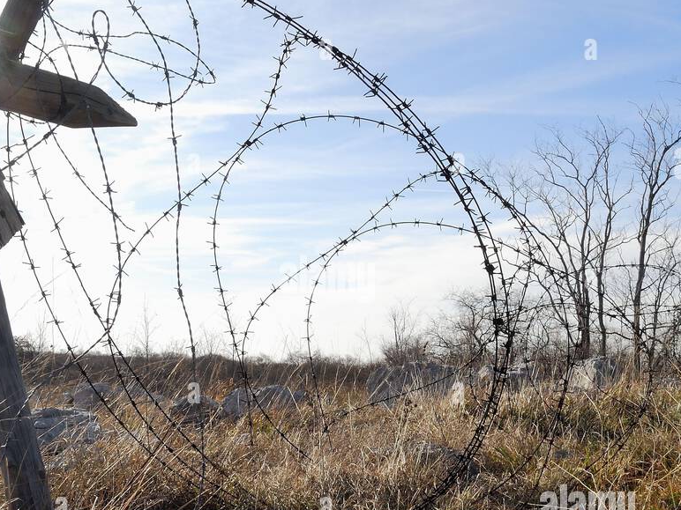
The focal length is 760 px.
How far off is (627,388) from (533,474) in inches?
100

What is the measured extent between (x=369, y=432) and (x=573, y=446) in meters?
1.48

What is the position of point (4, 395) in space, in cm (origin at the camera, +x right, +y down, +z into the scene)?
(-136, 57, 301)

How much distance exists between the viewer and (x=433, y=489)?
14.0 ft

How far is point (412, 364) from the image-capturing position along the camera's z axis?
10.5 meters

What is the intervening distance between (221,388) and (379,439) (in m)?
5.67

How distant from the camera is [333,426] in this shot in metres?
5.98

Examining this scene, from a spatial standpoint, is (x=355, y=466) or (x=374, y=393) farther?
(x=374, y=393)

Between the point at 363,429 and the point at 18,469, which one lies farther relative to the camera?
the point at 363,429

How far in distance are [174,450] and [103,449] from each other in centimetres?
43

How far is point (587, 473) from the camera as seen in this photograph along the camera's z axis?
4637 millimetres

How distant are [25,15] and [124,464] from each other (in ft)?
7.82

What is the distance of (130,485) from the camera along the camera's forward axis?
3.97 metres

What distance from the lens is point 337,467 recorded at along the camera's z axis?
4.46 metres

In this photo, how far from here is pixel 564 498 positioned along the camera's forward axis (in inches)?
169

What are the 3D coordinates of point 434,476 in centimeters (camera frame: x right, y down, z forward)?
(57, 134, 447)

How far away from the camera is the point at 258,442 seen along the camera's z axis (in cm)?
543

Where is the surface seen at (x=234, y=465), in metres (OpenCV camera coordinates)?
(-0.66, 1.30, 4.56)

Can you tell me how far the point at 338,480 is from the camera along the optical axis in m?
4.31

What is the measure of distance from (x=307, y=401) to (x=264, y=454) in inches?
100

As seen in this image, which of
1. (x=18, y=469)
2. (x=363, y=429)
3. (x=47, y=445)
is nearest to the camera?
(x=18, y=469)

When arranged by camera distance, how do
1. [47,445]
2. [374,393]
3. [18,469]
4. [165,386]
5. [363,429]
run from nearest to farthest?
1. [18,469]
2. [47,445]
3. [363,429]
4. [165,386]
5. [374,393]

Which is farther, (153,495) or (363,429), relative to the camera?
(363,429)
